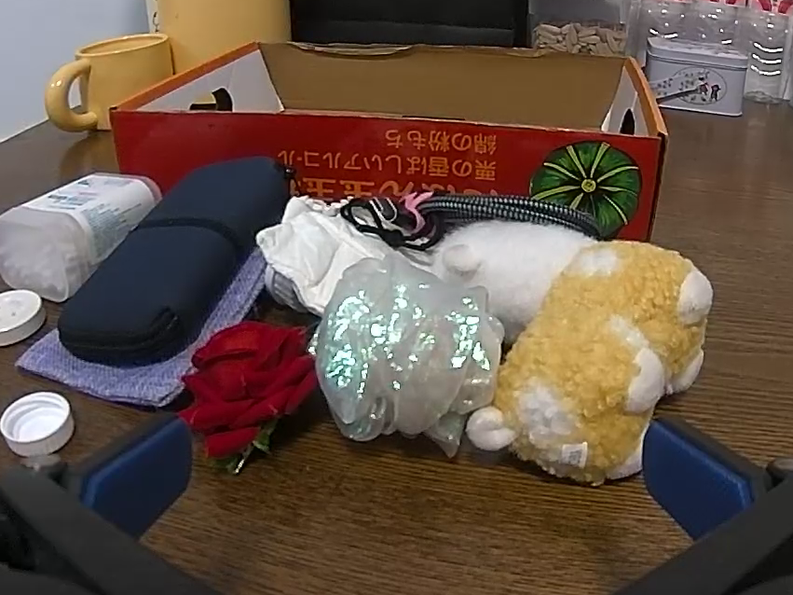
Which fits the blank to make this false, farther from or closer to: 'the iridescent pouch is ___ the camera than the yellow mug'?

Farther from.

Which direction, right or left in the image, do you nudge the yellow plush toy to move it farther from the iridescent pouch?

Right.

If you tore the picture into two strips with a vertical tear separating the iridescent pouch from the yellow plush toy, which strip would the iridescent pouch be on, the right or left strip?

Left.

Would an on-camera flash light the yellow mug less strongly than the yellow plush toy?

Yes.

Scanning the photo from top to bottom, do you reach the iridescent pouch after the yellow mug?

Yes.

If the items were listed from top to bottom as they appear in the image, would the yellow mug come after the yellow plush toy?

No.

